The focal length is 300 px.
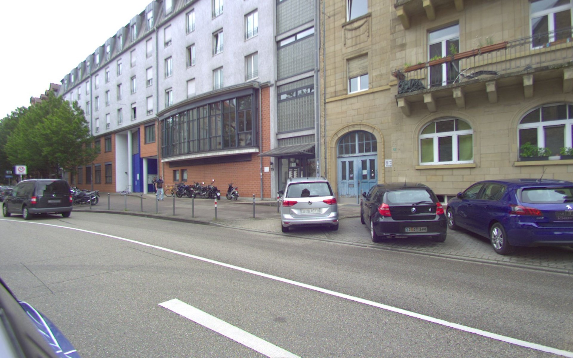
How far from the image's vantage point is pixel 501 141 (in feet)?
35.0

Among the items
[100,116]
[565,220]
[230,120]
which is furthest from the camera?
[100,116]

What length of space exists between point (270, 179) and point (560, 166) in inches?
524

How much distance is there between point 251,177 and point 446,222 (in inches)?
566

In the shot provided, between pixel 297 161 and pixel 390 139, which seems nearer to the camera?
pixel 390 139

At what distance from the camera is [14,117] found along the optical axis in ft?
159

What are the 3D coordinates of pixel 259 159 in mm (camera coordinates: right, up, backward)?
(-1445, 1161, -19279)

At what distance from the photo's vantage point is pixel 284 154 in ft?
52.1

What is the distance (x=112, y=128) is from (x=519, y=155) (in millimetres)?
38246

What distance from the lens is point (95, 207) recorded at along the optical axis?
1923cm

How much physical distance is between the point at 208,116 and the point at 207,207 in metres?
7.27

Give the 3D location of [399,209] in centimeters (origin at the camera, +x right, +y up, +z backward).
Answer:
(268, -71, -682)

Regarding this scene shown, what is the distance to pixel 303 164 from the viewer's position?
56.9ft

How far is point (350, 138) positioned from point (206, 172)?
12.3m

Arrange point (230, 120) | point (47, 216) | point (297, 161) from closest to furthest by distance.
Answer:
point (47, 216) < point (297, 161) < point (230, 120)

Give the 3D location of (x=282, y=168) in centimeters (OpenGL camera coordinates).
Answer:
(5, 59, -1908)

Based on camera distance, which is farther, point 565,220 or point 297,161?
point 297,161

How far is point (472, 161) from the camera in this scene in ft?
37.7

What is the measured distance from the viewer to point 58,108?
38.2 metres

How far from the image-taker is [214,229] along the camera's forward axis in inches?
413

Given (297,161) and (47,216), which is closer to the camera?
(47,216)

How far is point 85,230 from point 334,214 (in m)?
8.67

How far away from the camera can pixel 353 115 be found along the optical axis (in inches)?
586
